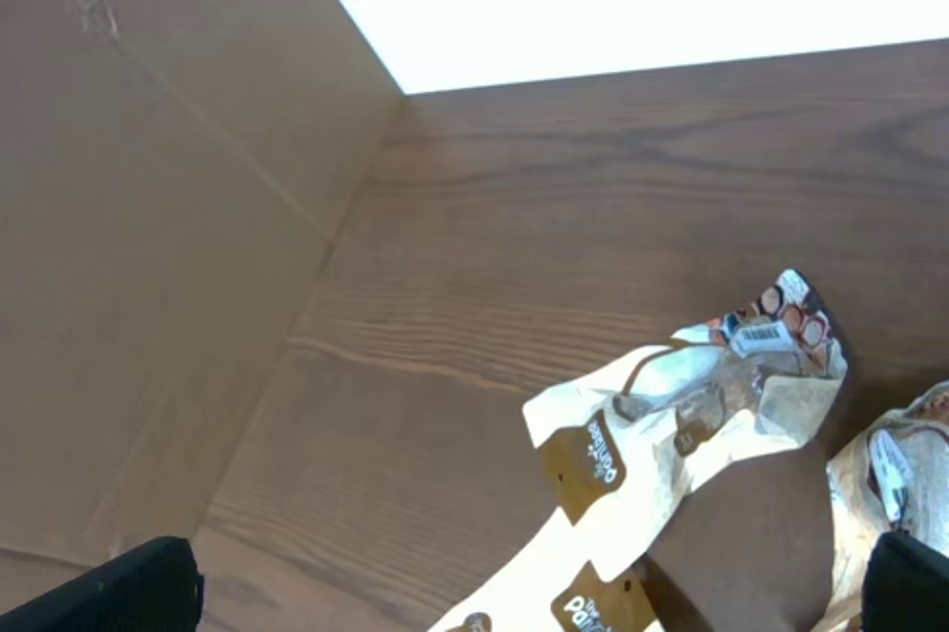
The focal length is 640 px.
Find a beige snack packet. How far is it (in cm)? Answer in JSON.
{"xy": [709, 400], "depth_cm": 41.4}
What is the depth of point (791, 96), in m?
0.54
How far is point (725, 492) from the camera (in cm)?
41.9
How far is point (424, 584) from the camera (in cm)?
48.2
